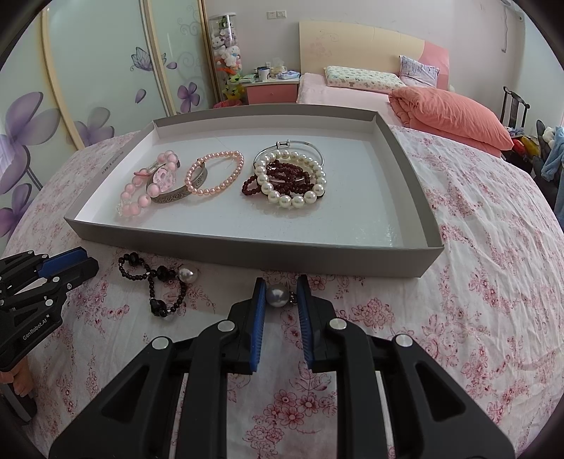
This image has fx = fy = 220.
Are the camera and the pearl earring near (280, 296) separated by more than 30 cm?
no
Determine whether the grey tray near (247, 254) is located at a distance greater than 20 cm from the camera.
no
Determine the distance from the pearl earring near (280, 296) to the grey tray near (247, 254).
Looks like 3.0 cm.
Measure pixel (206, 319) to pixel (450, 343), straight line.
~15.5 cm
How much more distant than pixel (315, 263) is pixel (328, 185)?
The gap is 6.6 cm.
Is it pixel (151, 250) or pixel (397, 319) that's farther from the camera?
The more distant is pixel (151, 250).
